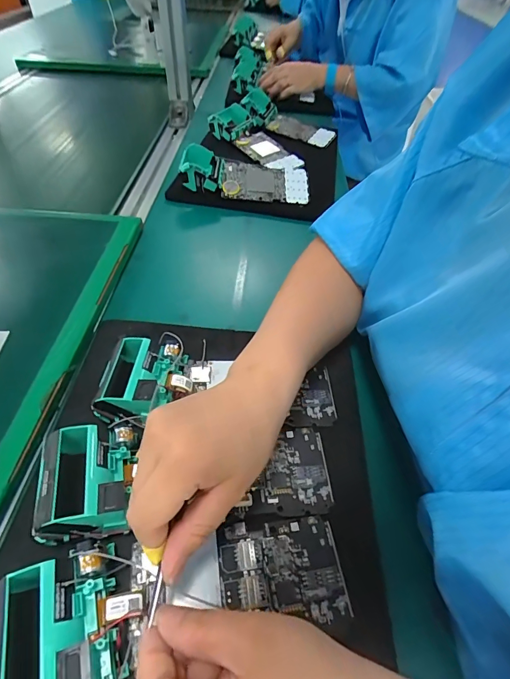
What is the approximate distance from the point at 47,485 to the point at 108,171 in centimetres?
112.2

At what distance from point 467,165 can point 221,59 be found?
92.8cm

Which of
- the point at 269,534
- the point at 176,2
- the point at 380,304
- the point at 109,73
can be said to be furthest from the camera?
the point at 109,73

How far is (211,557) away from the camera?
24.5 cm

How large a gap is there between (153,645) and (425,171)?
316mm

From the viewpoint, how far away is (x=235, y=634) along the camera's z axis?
0.585 feet

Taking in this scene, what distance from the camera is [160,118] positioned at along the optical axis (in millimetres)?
1057

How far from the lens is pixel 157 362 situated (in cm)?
31.4

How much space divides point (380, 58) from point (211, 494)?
874mm

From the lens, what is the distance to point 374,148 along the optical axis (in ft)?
3.228

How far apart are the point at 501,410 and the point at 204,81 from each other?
947mm

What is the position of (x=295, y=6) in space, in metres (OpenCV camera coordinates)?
(0.136, -1.124, 1.252)

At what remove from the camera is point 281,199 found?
54.3 centimetres

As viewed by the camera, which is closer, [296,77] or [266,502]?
[266,502]

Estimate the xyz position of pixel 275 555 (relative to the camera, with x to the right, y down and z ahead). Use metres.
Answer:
(0.014, 0.141, 0.247)

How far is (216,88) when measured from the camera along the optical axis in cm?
83.3

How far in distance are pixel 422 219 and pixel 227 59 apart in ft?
2.980

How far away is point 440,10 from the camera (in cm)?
66.9

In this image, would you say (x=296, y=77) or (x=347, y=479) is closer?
(x=347, y=479)

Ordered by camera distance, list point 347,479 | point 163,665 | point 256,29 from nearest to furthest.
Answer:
point 163,665
point 347,479
point 256,29

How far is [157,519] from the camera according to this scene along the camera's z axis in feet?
0.646

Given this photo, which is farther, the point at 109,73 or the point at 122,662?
the point at 109,73

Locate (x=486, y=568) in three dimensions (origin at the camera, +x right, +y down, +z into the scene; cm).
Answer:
(11.6, 11.5, 19.0)
